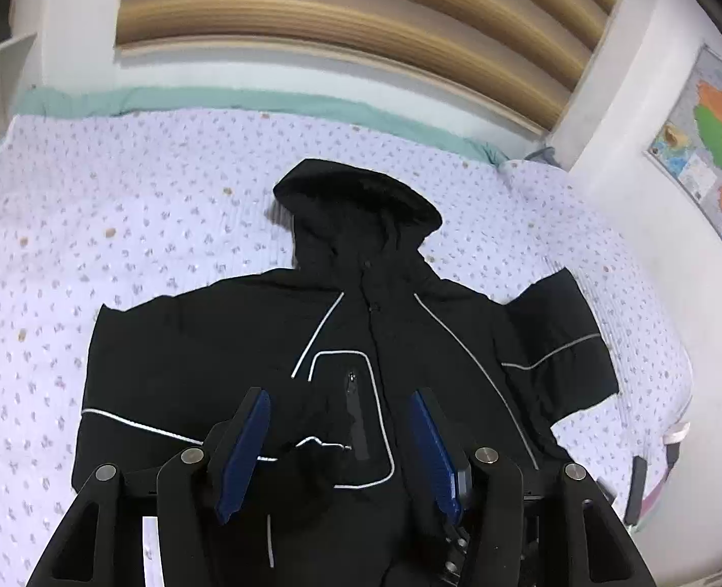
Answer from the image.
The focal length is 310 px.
The range from the camera to the spot at (x=102, y=268) is 13 inches.
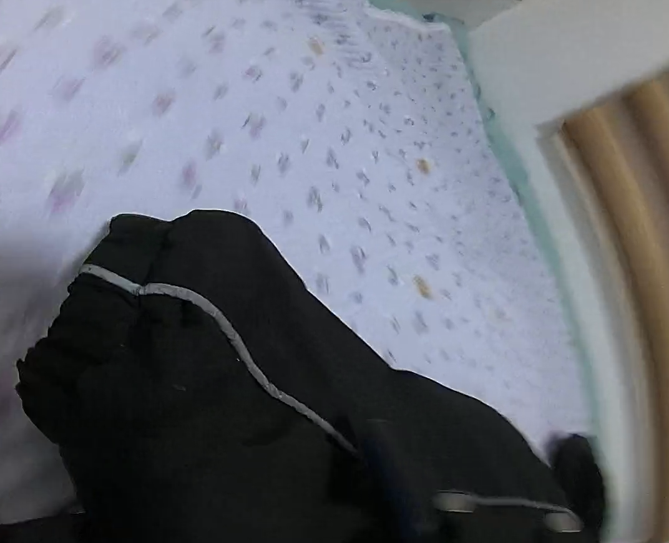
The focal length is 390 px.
The range from the camera to the spot at (x=572, y=271) is 32 inches.
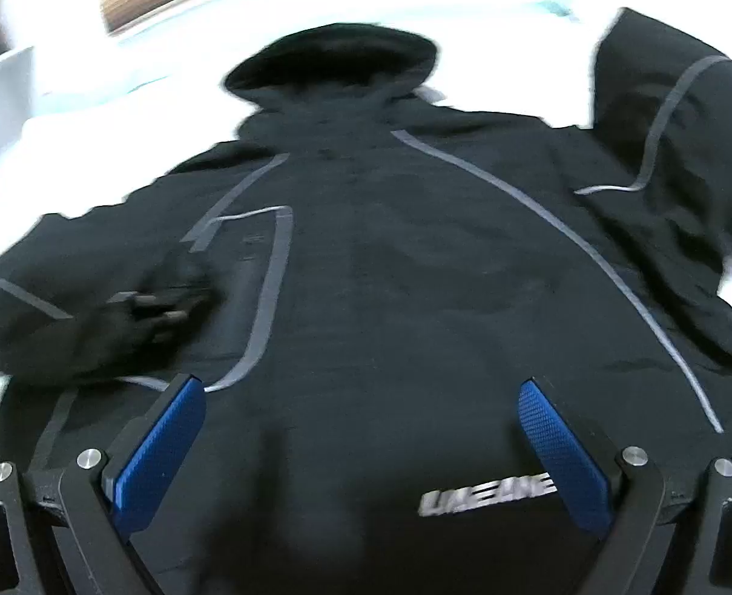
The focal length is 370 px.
The range from the camera to the spot at (x=329, y=270) is 9 inches.
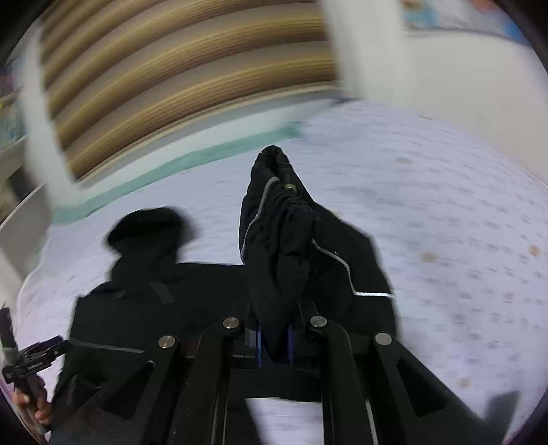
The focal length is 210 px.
The range from the camera to the spot at (x=120, y=208) is 31 inches.
